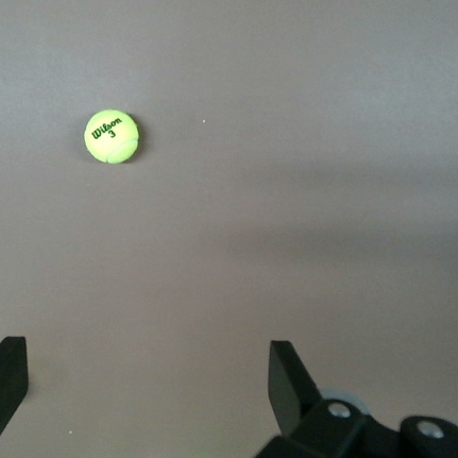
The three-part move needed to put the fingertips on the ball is 69 millimetres left, 119 millimetres up and 359 millimetres forward.
